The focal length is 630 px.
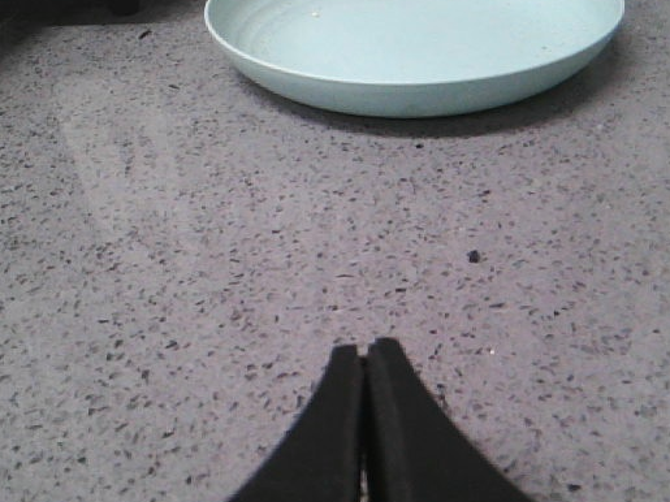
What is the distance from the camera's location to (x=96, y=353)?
0.182 meters

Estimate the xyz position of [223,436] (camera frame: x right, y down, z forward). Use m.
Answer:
(-0.027, 0.045, 0.159)

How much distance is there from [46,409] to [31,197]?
0.102 m

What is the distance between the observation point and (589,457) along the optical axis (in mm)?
147

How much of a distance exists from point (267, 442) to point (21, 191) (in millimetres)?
151

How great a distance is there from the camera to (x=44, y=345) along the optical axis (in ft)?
0.608

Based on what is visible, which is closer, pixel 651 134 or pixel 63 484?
pixel 63 484

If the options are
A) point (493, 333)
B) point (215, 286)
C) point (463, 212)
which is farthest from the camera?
point (463, 212)

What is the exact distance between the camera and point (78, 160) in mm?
261

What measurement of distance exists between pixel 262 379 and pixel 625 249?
0.120 metres

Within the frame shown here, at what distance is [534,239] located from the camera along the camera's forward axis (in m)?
0.205

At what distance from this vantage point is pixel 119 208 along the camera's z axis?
0.234 metres

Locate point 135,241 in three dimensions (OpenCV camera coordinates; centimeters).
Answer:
(-6.7, -0.3, 21.8)

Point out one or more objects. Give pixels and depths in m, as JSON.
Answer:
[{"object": "pale teal round plate", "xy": [416, 24], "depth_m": 0.344}]

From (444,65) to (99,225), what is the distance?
175mm

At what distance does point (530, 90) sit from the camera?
0.251 meters

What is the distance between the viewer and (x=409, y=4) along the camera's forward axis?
0.366 m

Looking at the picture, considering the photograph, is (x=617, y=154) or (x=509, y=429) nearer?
(x=509, y=429)
